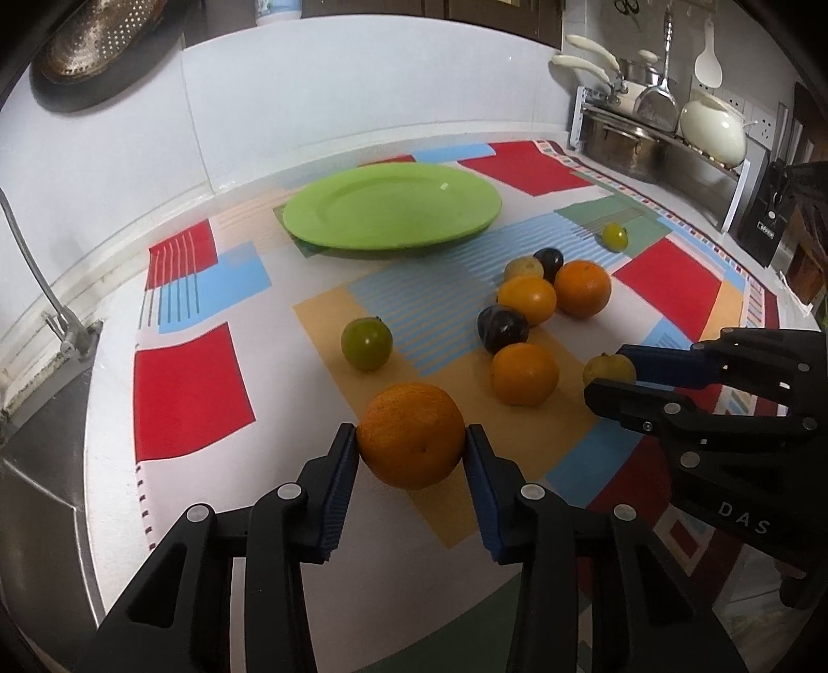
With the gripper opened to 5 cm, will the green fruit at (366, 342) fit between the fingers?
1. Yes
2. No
1
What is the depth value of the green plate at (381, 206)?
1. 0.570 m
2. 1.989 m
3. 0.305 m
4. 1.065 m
3
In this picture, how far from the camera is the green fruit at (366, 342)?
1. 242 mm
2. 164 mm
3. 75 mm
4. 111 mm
2
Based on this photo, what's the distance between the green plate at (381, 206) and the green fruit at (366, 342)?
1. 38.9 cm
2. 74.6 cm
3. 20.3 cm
3
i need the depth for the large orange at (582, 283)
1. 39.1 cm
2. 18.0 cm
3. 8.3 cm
2
